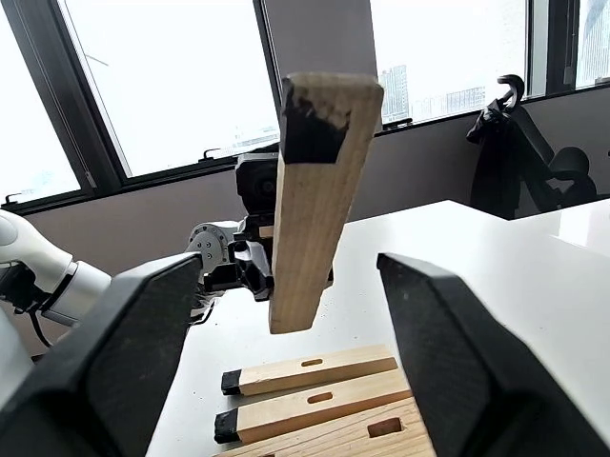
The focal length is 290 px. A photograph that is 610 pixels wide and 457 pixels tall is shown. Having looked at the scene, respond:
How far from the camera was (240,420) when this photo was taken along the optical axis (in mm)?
331

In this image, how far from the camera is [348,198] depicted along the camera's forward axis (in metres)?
0.11

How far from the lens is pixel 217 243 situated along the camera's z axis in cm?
31.5

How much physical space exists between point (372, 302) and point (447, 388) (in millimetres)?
472

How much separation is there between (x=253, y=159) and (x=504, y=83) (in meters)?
1.38

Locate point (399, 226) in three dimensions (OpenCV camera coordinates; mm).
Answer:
(281, -53, 813)

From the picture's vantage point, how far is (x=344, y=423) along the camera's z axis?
0.971ft

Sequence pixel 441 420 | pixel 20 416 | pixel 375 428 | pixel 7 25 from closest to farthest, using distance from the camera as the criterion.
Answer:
pixel 20 416 → pixel 441 420 → pixel 375 428 → pixel 7 25

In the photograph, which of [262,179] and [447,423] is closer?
[447,423]

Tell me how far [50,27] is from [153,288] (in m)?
1.60

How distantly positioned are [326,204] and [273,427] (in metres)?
0.30

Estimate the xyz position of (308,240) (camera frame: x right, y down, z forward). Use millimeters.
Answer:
(4, -2, 129)

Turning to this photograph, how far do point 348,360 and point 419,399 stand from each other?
1.092 ft

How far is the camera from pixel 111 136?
1276mm

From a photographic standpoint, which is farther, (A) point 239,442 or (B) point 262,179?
(A) point 239,442

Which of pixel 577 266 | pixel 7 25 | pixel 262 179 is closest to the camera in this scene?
pixel 262 179

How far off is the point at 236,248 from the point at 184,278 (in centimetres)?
12.0

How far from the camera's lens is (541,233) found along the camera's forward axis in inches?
24.06

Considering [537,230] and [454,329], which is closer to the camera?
[454,329]

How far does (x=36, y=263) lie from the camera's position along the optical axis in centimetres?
32.5

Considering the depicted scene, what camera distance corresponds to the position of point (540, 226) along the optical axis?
64.2 cm

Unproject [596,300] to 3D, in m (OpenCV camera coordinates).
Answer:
(0.422, 0.079, 0.407)

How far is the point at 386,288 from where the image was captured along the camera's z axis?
96 mm
